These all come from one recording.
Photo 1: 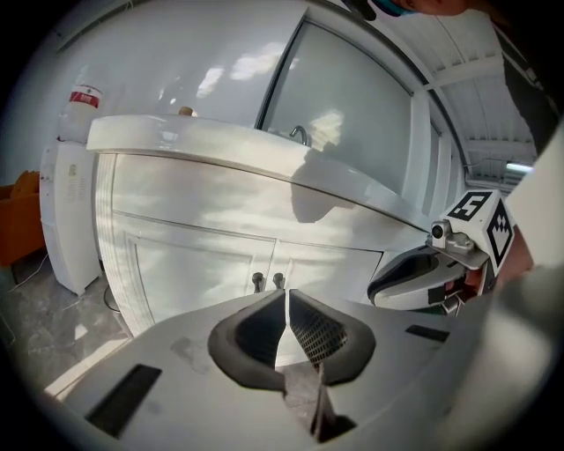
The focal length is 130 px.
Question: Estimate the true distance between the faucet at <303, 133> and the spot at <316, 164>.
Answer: Around 48.4 cm, point to point.

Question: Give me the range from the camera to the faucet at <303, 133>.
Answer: The depth is 52.6 cm.

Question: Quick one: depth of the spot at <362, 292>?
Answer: Roughly 33.1 cm from the viewpoint.

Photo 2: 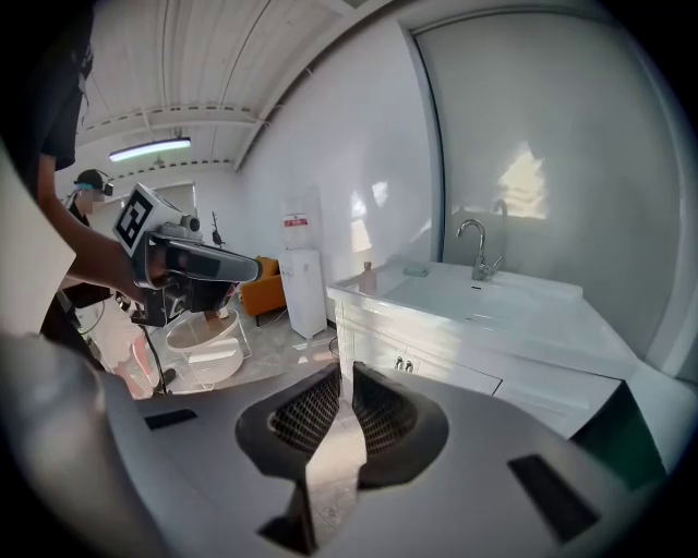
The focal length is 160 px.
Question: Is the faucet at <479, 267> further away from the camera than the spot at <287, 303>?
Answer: no

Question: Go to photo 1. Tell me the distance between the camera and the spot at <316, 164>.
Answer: The camera is 17.3 cm from the spot at <316, 164>.

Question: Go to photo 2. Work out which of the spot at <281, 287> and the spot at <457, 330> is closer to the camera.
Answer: The spot at <457, 330>, it seems.

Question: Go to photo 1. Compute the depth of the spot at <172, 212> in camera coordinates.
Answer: It's about 16.2 cm away.

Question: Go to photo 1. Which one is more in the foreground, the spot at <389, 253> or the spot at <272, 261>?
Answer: The spot at <272, 261>, I think.

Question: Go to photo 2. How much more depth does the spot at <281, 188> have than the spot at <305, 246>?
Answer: 29.6 cm behind.

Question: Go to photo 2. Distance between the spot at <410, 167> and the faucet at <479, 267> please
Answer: Close to 61.7 cm.

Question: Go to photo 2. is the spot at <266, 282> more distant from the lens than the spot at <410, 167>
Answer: yes

